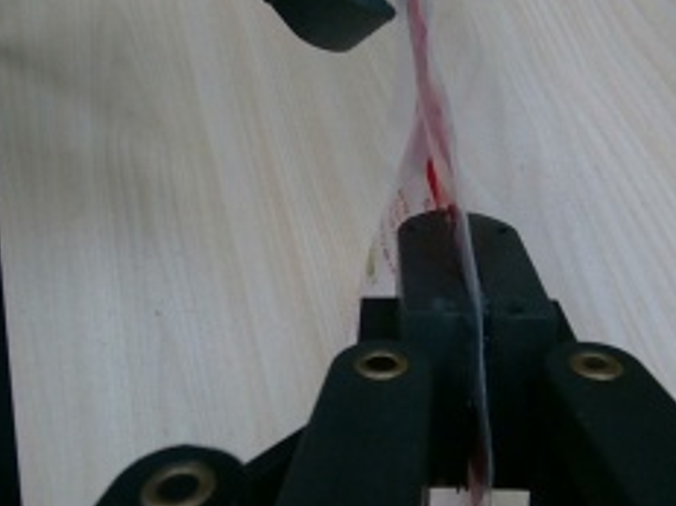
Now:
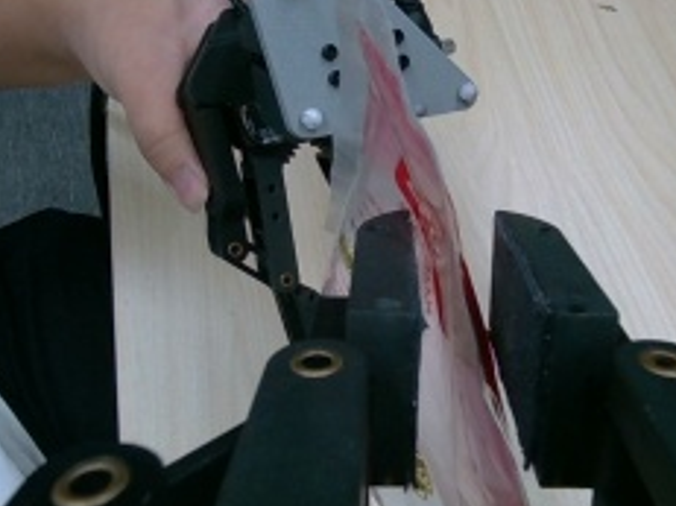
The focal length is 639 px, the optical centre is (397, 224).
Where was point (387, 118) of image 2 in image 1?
moved
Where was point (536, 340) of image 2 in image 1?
on the gripper
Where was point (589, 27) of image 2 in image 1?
out of view
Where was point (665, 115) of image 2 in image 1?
out of view
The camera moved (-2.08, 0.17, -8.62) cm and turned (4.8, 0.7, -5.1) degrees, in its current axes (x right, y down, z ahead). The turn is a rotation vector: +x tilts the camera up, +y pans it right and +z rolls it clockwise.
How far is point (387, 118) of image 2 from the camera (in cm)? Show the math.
Same point in image 1: it moved, so can't triangulate
Estimated depth ≈ 13.9 cm
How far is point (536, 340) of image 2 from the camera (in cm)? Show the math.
Same point in image 1: it moves with the camera, so can't triangulate
Estimated depth ≈ 7.9 cm
